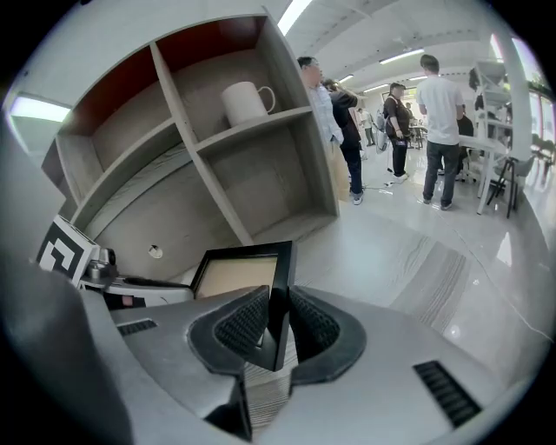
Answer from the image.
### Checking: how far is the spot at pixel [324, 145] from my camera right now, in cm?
About 26.1 cm

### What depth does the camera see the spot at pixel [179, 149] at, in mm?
About 252 mm

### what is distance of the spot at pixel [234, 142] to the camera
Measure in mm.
About 284 mm

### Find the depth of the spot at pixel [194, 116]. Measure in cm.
About 24.4 cm

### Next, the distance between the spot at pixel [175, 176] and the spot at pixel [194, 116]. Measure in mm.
About 165 mm

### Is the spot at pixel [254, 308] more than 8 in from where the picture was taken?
No

